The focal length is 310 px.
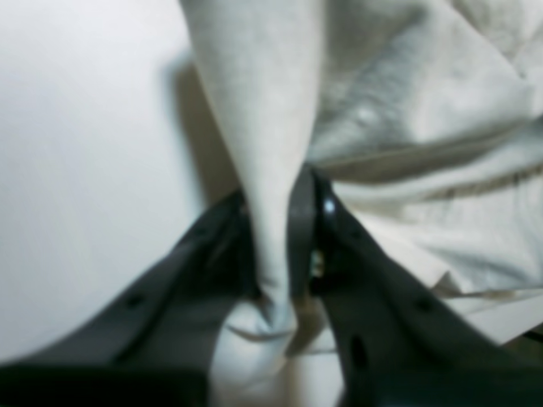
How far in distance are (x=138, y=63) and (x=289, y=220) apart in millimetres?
68

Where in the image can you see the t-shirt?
(420,113)

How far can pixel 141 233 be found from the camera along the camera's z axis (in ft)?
0.320

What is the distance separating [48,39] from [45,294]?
0.237 feet

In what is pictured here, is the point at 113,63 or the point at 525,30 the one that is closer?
the point at 113,63

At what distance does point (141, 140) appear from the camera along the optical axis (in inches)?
3.81

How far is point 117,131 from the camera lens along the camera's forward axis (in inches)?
3.69

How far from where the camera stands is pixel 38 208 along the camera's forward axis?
0.087 meters

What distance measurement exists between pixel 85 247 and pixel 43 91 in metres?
0.045

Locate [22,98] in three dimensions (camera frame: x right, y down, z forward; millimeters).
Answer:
(-68, -29, 84)

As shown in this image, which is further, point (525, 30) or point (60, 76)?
point (525, 30)

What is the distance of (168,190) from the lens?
101 millimetres

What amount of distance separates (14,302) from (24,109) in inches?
2.11

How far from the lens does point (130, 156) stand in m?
0.095

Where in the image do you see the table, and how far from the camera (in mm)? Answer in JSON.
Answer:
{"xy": [24, 141], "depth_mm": 85}

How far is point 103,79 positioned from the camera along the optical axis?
92mm

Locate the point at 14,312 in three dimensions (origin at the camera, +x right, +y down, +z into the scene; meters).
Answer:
(-0.072, 0.031, 0.087)

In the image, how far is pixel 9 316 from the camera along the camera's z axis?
8.6 cm
